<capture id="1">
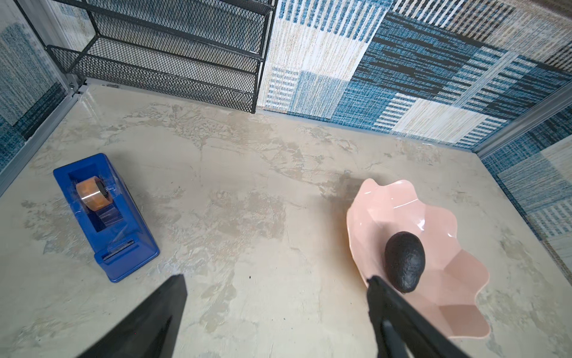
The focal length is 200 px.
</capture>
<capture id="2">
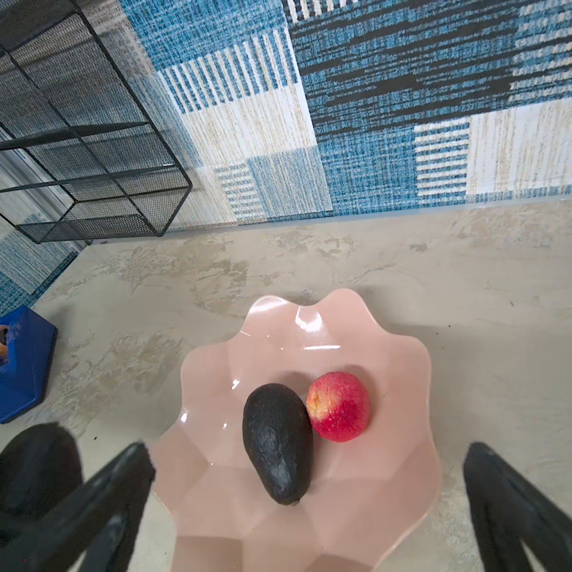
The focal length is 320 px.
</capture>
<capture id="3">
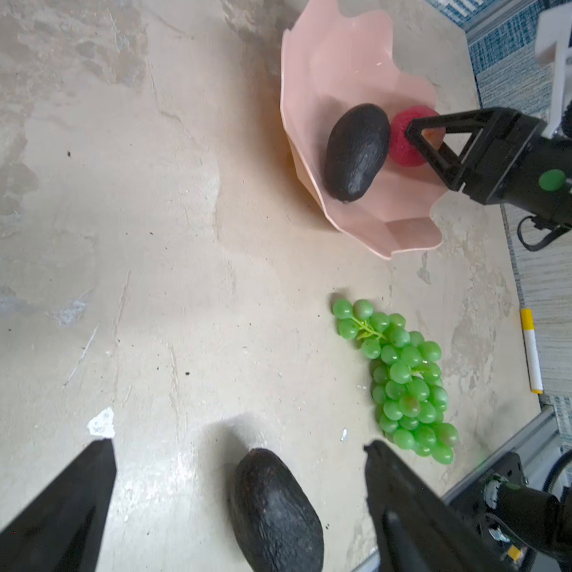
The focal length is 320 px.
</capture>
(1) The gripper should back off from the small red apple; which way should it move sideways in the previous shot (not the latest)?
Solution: left
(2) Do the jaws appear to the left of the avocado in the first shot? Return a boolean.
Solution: true
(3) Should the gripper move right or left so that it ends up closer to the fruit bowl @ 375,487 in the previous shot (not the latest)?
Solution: right
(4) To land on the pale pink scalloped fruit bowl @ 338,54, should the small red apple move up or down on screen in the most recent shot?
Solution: up
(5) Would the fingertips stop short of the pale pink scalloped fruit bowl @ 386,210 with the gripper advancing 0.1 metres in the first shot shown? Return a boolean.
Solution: true
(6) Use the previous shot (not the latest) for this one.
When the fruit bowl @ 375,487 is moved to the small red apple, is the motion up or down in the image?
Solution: up
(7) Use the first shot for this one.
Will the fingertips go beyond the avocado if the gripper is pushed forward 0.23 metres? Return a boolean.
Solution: true
